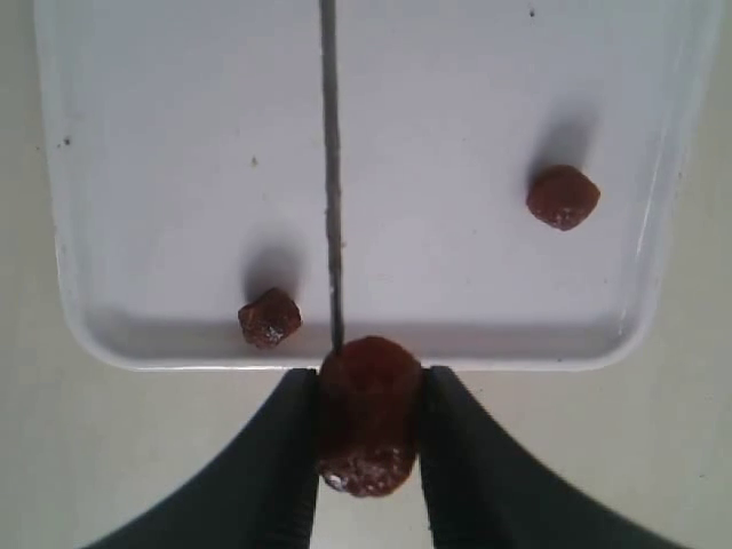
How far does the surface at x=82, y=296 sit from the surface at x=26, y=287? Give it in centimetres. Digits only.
2.3
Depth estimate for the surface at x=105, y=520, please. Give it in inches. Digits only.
10.8
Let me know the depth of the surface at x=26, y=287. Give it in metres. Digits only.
0.234
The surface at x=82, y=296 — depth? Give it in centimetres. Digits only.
23.6
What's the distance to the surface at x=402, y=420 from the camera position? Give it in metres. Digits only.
0.103
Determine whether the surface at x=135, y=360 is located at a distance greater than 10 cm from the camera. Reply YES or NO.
YES
